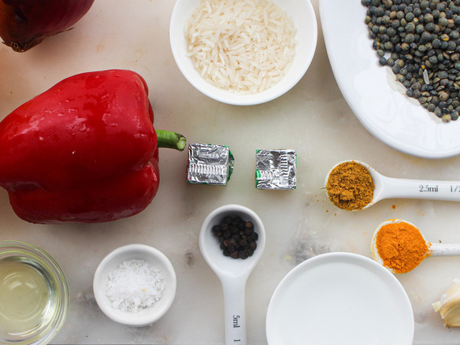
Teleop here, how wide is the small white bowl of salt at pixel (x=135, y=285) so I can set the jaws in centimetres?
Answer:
4.6 cm
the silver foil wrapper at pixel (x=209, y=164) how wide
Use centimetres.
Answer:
2.5 cm
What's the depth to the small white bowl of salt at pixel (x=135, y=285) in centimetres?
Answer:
34.6 cm
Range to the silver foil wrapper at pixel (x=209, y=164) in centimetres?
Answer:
34.8 cm
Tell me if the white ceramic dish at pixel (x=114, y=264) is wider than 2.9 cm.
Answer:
Yes
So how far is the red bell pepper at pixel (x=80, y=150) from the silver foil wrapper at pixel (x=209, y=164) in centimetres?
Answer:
7.1 cm
